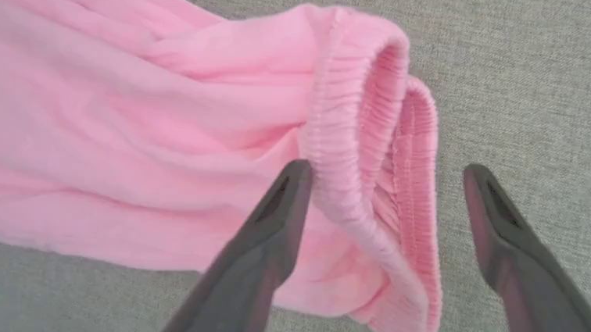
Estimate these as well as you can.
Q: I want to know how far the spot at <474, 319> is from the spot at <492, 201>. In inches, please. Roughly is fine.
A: 3 in
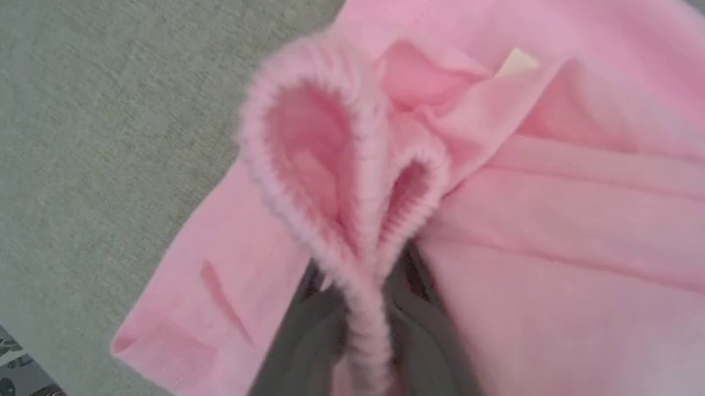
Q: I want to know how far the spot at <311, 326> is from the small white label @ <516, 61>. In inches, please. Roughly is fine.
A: 3 in
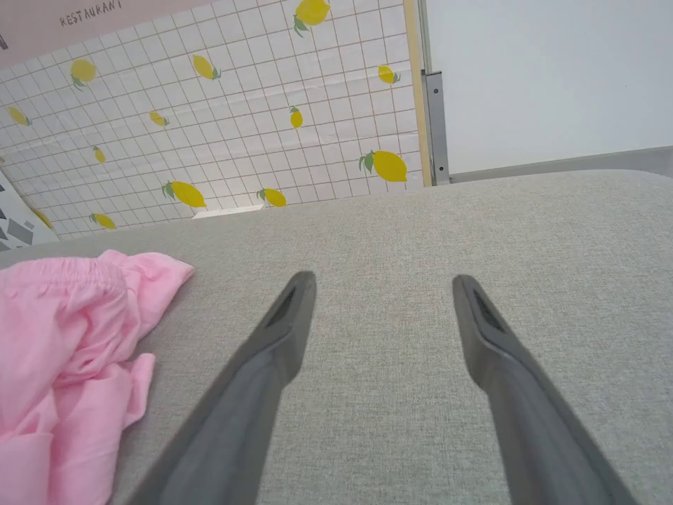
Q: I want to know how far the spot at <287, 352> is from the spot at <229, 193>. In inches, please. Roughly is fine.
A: 36 in
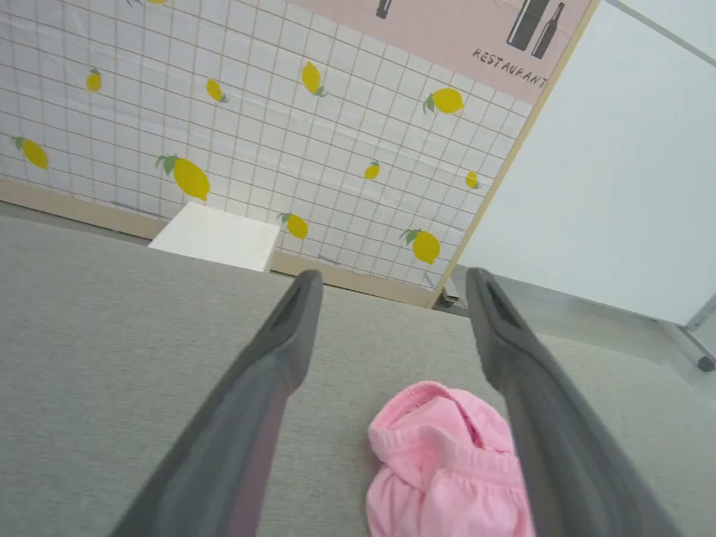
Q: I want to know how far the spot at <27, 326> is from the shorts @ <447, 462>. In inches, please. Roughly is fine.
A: 12 in
